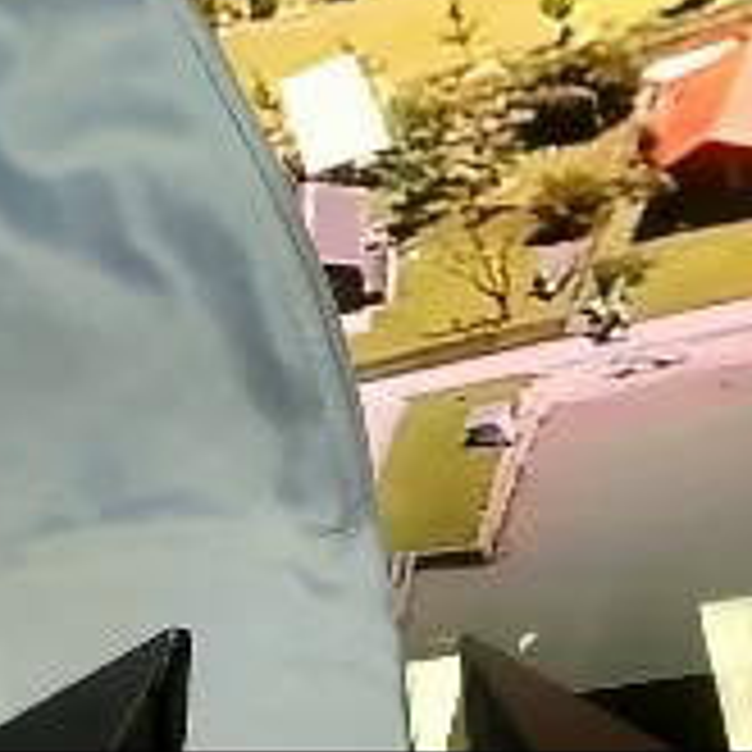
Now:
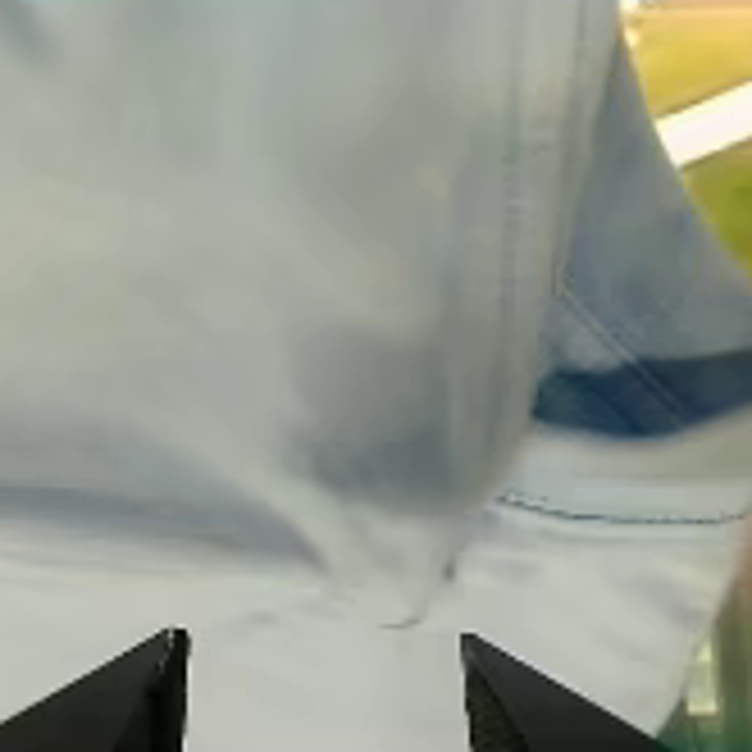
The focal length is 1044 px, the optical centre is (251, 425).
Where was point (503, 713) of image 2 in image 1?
on the gripper
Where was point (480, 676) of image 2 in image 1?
on the gripper
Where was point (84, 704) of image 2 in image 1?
on the gripper
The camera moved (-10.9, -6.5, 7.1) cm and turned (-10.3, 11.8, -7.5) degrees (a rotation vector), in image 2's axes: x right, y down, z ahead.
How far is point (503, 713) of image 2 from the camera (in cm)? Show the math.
Same point in image 1: it moves with the camera, so can't triangulate
Estimated depth ≈ 16.3 cm
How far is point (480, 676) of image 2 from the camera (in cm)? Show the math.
Same point in image 1: it moves with the camera, so can't triangulate
Estimated depth ≈ 17.5 cm
